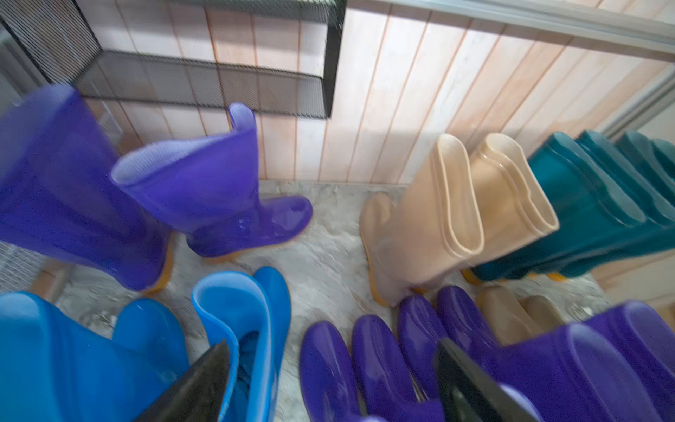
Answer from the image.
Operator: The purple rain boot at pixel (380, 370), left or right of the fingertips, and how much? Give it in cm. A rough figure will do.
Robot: Right 7 cm.
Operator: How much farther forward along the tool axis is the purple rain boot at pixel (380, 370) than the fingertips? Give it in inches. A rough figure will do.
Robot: 6 in.
